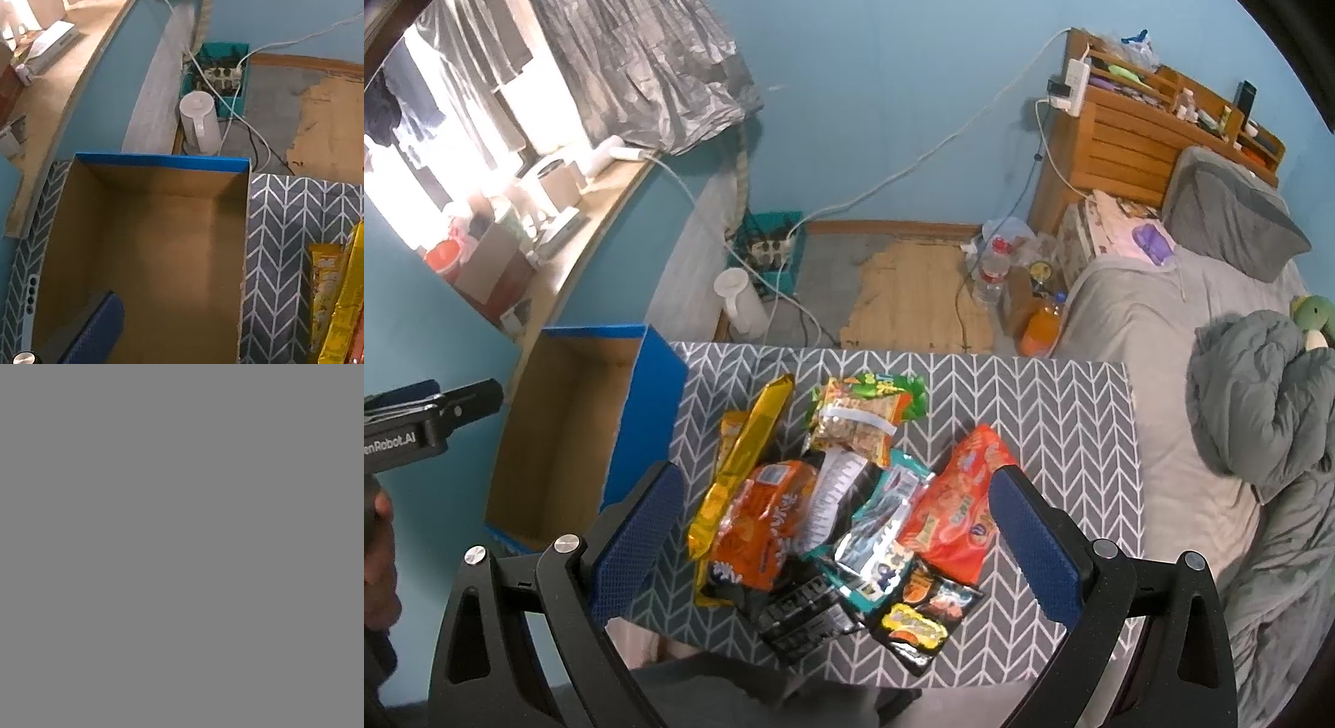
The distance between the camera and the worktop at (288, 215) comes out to 41.6 cm.
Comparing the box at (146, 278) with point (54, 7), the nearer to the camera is the box at (146, 278).
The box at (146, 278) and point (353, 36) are 132.1 cm apart.
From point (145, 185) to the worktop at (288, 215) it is 19.9 cm.
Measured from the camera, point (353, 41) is 118.7 cm away.
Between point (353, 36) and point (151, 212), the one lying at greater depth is point (353, 36).
